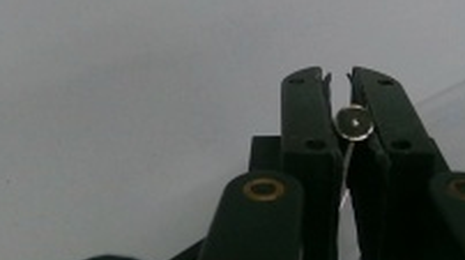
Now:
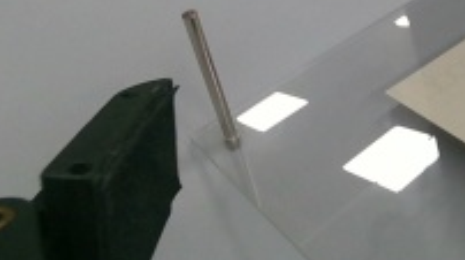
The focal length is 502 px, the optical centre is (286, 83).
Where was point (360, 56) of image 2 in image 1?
out of view
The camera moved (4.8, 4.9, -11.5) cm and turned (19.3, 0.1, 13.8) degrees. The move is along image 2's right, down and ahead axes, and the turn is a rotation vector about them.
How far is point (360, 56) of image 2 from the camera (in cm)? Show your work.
Match in image 1: out of view, so can't triangulate
Estimated depth: about 26.9 cm
